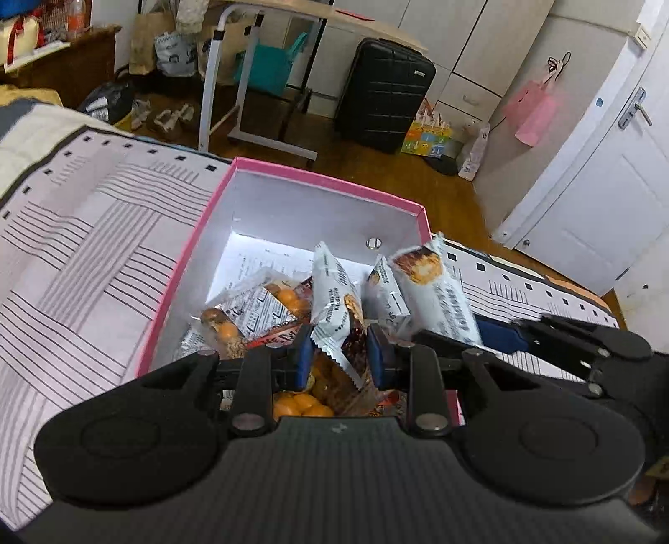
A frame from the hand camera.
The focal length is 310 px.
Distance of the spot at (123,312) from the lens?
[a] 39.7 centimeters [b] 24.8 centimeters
[b]
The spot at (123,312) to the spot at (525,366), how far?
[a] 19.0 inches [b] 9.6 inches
[a]
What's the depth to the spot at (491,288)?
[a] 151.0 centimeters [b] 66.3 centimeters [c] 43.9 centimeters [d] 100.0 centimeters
[c]
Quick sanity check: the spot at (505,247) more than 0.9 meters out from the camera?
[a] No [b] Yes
[b]
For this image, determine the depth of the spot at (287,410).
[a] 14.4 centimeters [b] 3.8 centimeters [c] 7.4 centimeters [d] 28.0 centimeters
[a]
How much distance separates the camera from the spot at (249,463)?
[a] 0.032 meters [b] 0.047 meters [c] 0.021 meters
[b]
